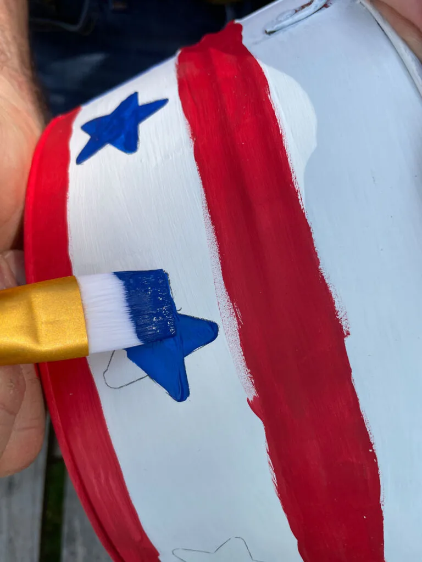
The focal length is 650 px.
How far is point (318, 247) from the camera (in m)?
0.195
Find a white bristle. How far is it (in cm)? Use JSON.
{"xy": [106, 313], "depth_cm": 21.2}
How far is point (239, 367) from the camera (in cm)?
20.2
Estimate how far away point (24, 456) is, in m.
0.247
